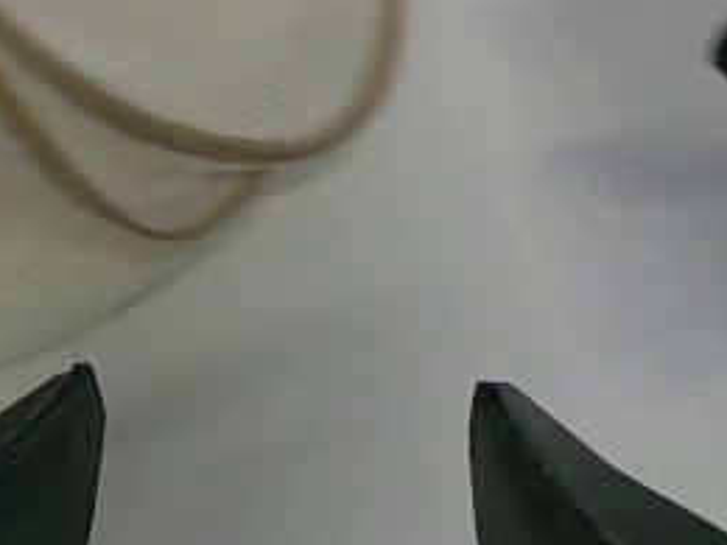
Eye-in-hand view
What's the camera's distance to the point at (x=387, y=336)?
334 millimetres

Guess how far the point at (x=364, y=113) is from the lens.
334 millimetres

Could you estimate how far the point at (x=322, y=395) is from the camera?
319 millimetres

Depth of the point at (x=697, y=138) from the viewer?
425 millimetres

When you look at this photo, can you tell me which of the two, the point at (x=180, y=129) or the point at (x=571, y=538), is positioned farther away from the camera that took it?
the point at (x=180, y=129)

How much is the distance from the point at (x=571, y=538) to the point at (x=697, y=138)?
358 millimetres

